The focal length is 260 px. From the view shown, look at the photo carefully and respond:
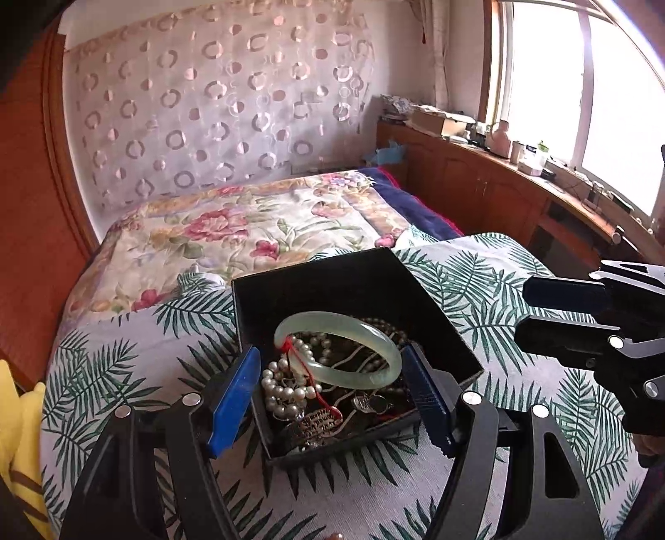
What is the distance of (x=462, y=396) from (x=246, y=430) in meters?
0.14

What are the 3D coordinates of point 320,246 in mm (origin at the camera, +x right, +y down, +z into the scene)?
(-35, -111, 788)

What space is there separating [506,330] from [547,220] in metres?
1.12

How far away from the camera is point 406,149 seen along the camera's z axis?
1.64 metres

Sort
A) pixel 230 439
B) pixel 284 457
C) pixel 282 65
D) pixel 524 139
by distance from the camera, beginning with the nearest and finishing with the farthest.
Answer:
1. pixel 230 439
2. pixel 284 457
3. pixel 524 139
4. pixel 282 65

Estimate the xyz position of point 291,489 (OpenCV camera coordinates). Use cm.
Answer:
(-2.5, 13.0, 12.0)

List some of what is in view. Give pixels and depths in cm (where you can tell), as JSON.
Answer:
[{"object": "black open box", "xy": [332, 273], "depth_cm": 19.9}, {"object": "bed", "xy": [498, 290], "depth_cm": 25.6}, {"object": "red thread", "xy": [307, 374]}, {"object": "pearl strand", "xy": [282, 386]}, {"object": "pale green bangle", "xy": [344, 349]}, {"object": "flowered quilt", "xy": [233, 232], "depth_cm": 86.0}]

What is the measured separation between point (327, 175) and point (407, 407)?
1.30 m

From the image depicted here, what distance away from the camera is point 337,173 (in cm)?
130.0

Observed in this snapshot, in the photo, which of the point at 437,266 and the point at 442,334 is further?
the point at 437,266

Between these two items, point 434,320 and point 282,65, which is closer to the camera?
point 434,320

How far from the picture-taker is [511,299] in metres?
0.25

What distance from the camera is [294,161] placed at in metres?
1.84

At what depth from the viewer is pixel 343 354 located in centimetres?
19.3

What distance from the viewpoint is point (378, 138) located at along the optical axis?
1893 millimetres

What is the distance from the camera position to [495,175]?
1070 millimetres

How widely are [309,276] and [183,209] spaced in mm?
1100

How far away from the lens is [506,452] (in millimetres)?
127
